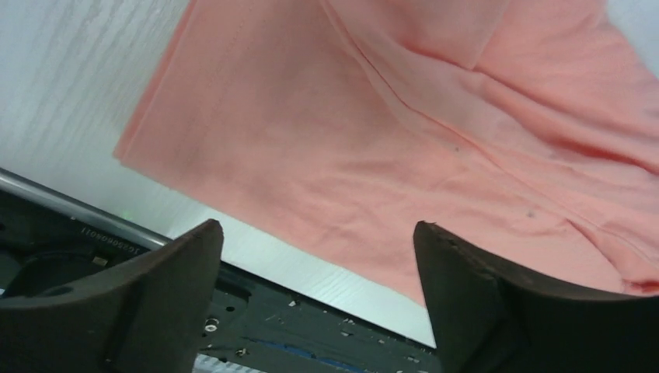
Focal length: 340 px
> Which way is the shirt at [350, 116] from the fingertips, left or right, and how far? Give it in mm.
Right: 14 mm.
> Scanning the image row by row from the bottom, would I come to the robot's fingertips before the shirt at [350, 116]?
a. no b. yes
b
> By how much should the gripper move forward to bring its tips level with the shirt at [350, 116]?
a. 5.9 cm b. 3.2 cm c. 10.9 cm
a
